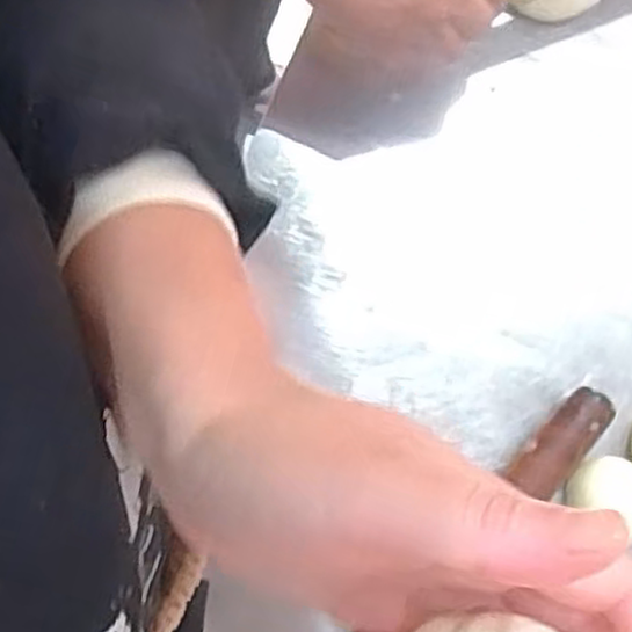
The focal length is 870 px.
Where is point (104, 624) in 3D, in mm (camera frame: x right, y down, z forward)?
(-58, 86, 232)

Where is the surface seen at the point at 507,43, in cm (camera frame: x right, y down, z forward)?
(13.4, -19.1, 65.7)

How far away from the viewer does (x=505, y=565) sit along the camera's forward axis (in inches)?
7.14

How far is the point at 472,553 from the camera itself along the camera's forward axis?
0.183m

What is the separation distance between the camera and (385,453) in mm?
198

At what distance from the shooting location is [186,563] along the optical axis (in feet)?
1.187

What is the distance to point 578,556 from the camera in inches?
6.94

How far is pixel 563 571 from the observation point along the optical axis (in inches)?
7.05

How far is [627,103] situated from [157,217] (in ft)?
1.683

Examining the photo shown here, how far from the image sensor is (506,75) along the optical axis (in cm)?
65.6

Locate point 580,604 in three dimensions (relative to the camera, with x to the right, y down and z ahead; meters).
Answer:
(0.064, 0.071, 0.215)

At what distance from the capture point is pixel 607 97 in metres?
0.671

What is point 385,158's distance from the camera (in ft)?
2.161
